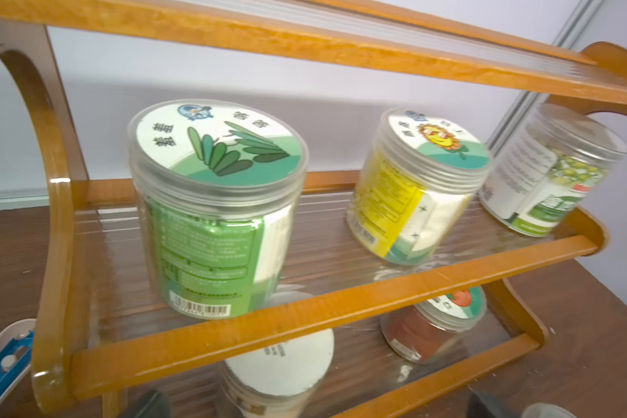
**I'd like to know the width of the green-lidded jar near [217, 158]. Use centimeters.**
7.9

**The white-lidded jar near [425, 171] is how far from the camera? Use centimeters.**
20.0

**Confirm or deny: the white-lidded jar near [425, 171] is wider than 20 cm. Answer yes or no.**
no

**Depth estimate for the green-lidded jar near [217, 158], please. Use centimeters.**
14.5

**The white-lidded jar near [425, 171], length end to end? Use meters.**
0.112

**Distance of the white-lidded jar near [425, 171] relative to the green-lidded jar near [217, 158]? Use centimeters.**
13.0

